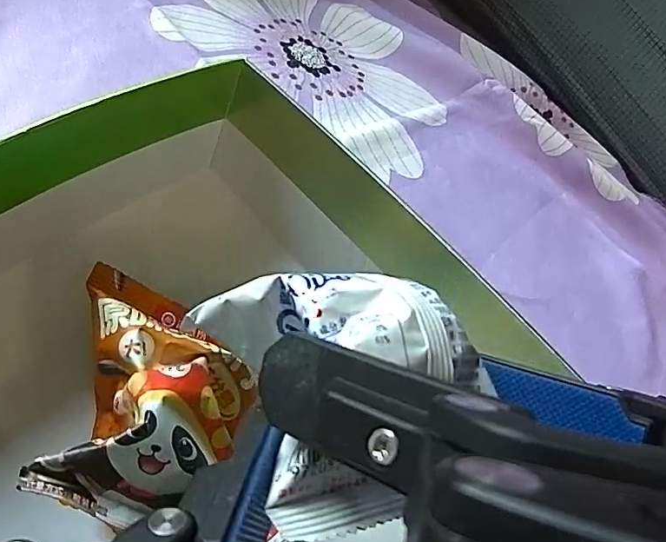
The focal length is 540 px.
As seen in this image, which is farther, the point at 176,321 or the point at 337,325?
the point at 176,321

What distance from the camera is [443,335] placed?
0.374ft

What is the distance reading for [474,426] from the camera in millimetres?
61

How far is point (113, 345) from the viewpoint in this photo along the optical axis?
0.553 feet

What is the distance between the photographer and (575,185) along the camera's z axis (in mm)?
459

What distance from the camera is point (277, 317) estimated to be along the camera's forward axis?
11.7cm

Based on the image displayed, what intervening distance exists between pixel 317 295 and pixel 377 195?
10.3 centimetres

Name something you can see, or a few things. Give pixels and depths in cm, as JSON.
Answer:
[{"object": "orange panda snack bag", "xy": [158, 388], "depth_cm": 15.2}, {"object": "white-and-silver snack bag", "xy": [367, 327], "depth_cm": 11.1}]

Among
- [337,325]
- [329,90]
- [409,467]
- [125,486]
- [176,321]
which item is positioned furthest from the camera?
[329,90]

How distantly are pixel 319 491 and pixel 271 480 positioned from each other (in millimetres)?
10

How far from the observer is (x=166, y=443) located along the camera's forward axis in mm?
144

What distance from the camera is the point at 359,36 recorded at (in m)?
0.444

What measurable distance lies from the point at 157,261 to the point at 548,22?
0.542 meters

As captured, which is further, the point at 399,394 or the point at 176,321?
the point at 176,321

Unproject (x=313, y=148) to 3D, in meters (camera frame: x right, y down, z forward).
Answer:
(-0.008, -0.052, 0.221)

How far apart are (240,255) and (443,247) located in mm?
100

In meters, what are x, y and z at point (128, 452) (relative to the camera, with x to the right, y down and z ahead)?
(-0.059, 0.051, 0.138)

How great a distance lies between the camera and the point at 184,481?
0.146 metres
